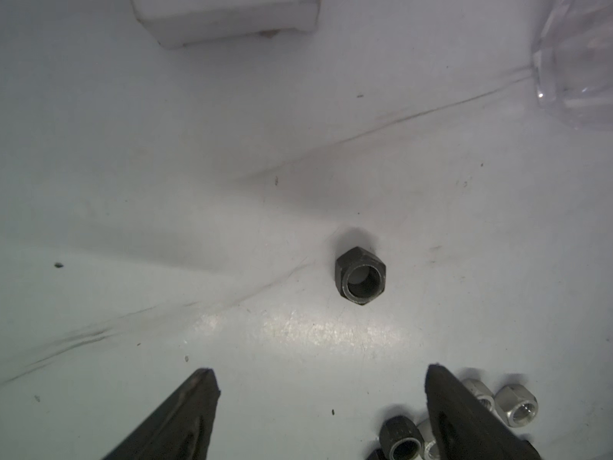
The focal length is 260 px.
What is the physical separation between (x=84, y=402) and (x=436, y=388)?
0.17m

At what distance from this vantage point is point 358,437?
0.563 ft

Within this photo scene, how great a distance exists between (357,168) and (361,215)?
0.071 feet

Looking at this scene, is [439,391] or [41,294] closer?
[439,391]

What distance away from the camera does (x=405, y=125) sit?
12.0cm

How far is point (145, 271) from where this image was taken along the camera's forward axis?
0.395 ft

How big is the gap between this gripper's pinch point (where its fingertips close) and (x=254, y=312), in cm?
5.0

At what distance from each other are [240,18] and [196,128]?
1.62 inches

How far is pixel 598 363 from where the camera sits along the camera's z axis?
191 millimetres

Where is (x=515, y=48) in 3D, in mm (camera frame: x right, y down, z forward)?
(97, -79, 118)

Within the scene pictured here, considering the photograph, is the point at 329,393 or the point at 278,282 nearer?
the point at 278,282

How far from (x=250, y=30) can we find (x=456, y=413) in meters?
0.13

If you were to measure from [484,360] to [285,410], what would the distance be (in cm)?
13.4

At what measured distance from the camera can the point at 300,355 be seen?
14.7 centimetres

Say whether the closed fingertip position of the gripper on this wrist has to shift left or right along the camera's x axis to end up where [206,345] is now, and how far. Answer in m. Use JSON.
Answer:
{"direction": "left", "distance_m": 0.054}

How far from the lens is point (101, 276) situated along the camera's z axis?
11.8 cm

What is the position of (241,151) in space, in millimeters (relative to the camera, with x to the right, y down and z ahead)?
(-28, -32, 113)

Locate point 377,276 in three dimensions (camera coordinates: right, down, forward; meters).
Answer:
(0.035, 0.021, 0.126)

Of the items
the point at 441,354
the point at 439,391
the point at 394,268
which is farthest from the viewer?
the point at 441,354

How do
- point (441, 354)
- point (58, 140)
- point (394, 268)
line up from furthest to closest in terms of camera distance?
point (441, 354) > point (394, 268) > point (58, 140)

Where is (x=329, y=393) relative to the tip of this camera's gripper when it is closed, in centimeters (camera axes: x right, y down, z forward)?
(1.2, 4.3, 6.2)

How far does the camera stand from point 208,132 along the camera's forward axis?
0.11m

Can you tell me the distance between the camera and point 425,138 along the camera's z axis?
123mm

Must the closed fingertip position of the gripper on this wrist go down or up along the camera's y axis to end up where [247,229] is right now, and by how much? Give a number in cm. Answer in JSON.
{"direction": "up", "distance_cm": 5.1}

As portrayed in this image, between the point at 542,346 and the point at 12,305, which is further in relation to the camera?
the point at 542,346

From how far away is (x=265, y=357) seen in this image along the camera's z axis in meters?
0.14

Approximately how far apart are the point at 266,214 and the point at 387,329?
95 mm
